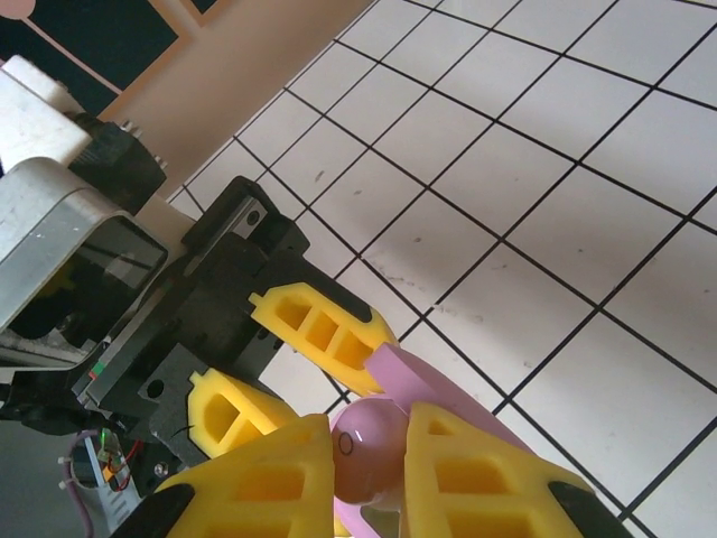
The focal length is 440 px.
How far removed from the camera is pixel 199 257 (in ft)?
0.508

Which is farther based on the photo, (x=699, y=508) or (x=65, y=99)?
(x=699, y=508)

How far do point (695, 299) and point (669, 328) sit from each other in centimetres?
2.9

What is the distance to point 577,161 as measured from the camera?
0.403m

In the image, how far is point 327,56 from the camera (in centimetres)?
62.2

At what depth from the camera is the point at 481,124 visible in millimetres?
464

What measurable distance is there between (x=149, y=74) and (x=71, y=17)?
0.100m

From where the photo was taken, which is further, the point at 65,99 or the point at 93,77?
the point at 93,77

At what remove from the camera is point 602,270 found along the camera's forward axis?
35.4cm

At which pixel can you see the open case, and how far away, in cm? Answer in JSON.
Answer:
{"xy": [443, 392], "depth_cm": 9.8}

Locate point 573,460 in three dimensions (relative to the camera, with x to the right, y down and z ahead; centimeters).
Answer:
(15.1, 13.1, 30.8)

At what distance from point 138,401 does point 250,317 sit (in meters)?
0.049

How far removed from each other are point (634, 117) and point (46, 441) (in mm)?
724

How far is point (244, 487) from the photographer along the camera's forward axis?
0.231 feet

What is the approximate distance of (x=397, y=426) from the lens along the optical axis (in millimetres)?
81

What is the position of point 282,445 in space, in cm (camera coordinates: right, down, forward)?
(-1.3, 2.9, 7.5)

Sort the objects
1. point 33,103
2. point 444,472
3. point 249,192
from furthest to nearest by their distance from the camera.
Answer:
point 249,192, point 33,103, point 444,472

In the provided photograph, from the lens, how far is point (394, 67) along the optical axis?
556mm
